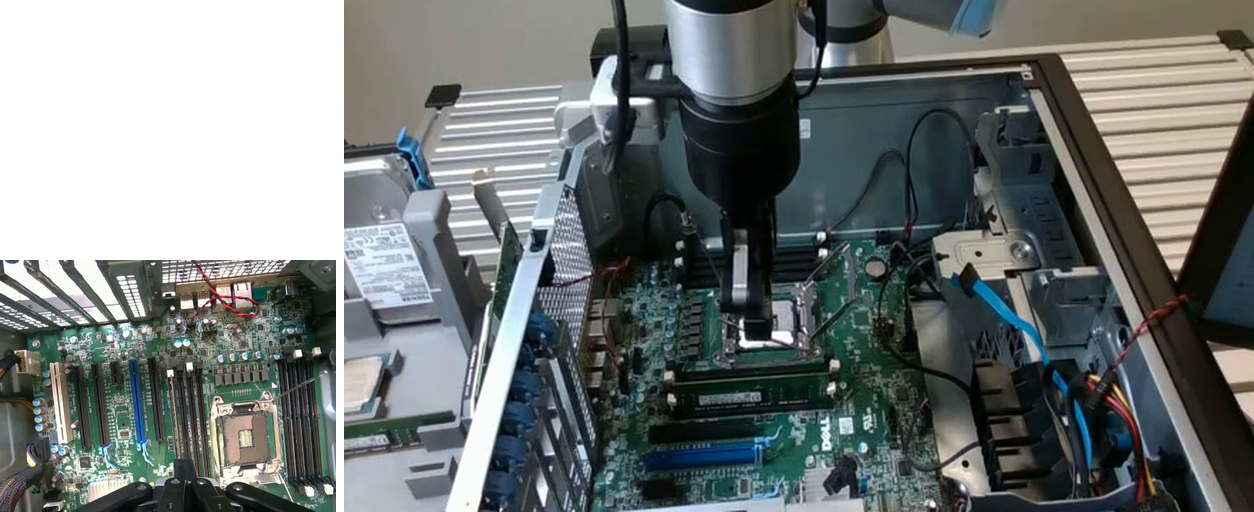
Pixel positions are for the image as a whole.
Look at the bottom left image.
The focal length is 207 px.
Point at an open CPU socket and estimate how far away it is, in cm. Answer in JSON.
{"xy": [244, 438], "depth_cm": 23.2}
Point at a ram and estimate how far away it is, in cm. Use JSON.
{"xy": [175, 418], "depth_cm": 23.0}
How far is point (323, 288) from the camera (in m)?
0.181
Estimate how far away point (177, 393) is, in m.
0.230
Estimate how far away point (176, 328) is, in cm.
23.0
